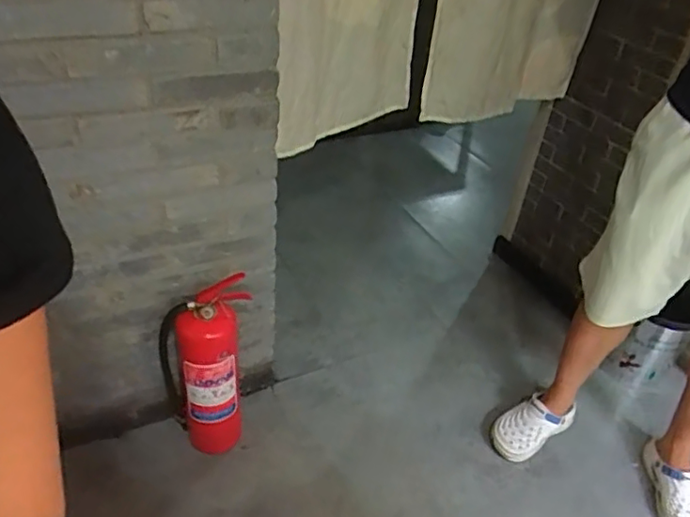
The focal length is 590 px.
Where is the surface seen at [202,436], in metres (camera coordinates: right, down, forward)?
(-0.353, 0.441, 1.455)

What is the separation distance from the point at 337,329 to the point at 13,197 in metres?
1.472

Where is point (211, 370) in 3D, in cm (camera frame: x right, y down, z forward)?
(-28.3, 23.9, 124.9)

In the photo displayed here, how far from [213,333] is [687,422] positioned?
112.8 centimetres

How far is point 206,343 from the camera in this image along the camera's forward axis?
122.6 cm

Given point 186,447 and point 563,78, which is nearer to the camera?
point 186,447

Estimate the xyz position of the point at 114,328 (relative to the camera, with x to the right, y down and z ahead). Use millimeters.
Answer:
(-503, 153, 1282)

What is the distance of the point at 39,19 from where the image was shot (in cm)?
87.4

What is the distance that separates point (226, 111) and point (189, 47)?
0.449ft

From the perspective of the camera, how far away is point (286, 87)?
1274 mm

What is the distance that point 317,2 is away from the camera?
1187 mm

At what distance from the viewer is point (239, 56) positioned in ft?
3.311

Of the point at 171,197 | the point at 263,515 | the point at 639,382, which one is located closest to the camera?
the point at 171,197

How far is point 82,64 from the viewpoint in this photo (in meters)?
0.934

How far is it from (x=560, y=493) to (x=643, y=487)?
0.782 ft

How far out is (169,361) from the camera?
1342 mm

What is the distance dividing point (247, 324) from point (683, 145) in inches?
40.03

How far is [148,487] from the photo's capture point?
4.413ft

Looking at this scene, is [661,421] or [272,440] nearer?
[272,440]

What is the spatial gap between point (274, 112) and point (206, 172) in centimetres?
17.6

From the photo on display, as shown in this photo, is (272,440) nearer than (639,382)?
Yes

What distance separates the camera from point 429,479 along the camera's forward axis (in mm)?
1420

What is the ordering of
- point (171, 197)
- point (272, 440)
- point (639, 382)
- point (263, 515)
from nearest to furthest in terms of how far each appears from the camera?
point (171, 197) → point (263, 515) → point (272, 440) → point (639, 382)
